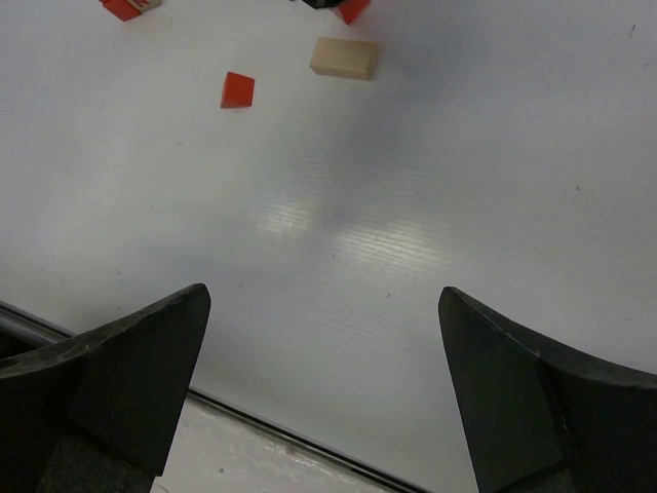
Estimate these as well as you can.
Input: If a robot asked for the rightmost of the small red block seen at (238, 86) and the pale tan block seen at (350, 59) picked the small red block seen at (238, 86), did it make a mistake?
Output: Yes.
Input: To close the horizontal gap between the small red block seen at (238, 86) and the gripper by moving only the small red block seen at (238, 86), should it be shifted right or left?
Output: Right.
